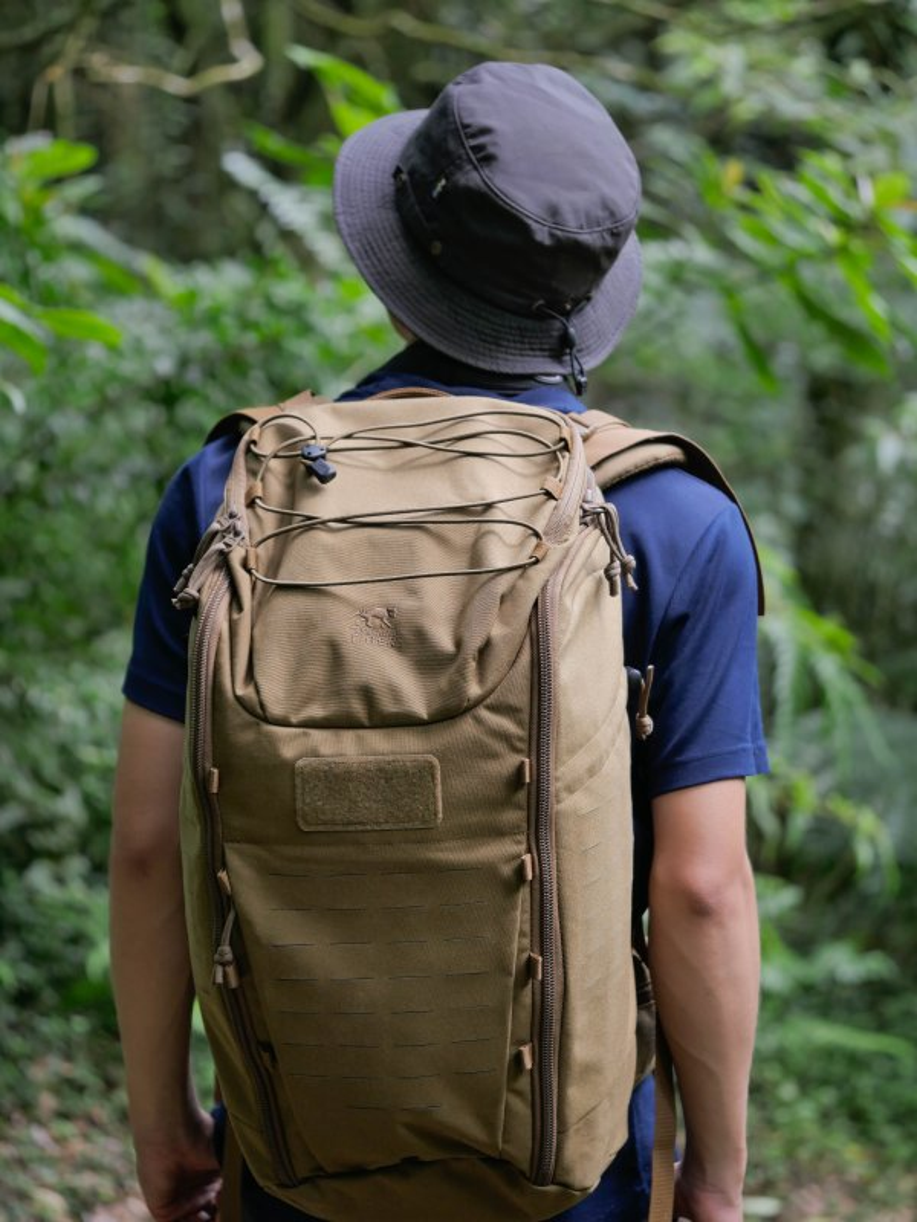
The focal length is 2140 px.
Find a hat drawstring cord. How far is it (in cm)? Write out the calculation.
Location: (569, 345)
Opposite edges: (543, 301), (584, 393)
Size in pixels = √((584 - 543)² + (393 - 301)²) = 101 px
Physical size ≈ 8.0 cm
Distance = focal length × physical size / size in pixels = 2140 × 8.0 / 101 = 169.5 cm
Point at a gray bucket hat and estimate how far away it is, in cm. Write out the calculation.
Location: (497, 219)
Opposite edges: (396, 115), (616, 341)
Size in pixels = √((616 - 396)² + (341 - 115)²) = 315 px
Physical size ≈ 24.9 cm
Distance = focal length × physical size / size in pixels = 2140 × 24.9 / 315 = 169.2 cm
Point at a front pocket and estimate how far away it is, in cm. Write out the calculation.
Location: (385, 995)
Opposite edges: (340, 848), (425, 1157)
Size in pixels = √((425 - 340)² + (1157 - 848)²) = 320 px
Physical size ≈ 22.8 cm
Distance = focal length × physical size / size in pixels = 2140 × 22.8 / 320 = 152.5 cm
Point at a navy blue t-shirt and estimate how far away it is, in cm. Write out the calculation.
Location: (656, 616)
Opposite edges: (152, 533), (752, 630)
Size in pixels = √((752 - 152)² + (630 - 533)²) = 608 px
Physical size ≈ 46.9 cm
Distance = focal length × physical size / size in pixels = 2140 × 46.9 / 608 = 165.1 cm
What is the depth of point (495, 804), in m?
1.502
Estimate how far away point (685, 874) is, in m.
1.638
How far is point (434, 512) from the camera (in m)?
1.559
